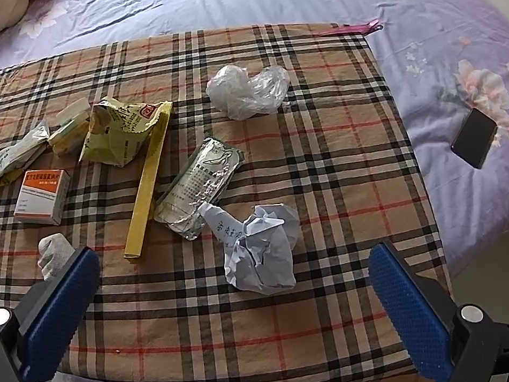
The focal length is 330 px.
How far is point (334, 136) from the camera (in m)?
0.295
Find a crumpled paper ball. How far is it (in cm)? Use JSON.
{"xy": [262, 248], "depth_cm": 20.6}
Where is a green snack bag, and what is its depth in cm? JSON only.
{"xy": [122, 130], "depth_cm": 26.8}
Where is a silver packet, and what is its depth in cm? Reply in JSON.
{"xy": [199, 187], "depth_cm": 26.8}
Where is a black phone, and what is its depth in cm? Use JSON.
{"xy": [473, 137], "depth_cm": 56.4}
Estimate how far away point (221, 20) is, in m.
0.794
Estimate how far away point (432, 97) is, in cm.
62.2
